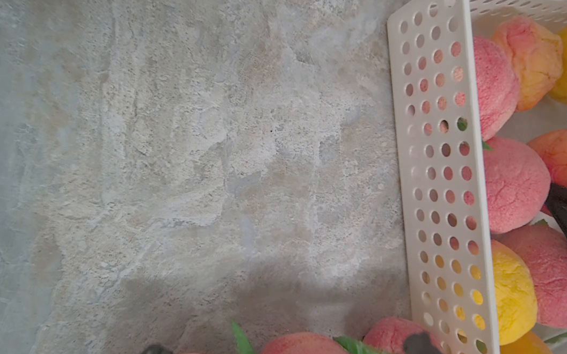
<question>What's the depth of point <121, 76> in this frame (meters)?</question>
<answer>0.211 meters</answer>
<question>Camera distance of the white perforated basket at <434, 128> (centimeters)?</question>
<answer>24.1 centimeters</answer>
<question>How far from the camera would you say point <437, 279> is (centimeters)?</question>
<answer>25.7 centimeters</answer>
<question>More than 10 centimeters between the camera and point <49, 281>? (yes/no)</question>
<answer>yes</answer>
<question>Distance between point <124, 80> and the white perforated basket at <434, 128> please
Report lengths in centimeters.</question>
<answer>20.0 centimeters</answer>
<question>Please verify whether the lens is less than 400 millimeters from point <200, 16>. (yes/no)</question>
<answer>yes</answer>
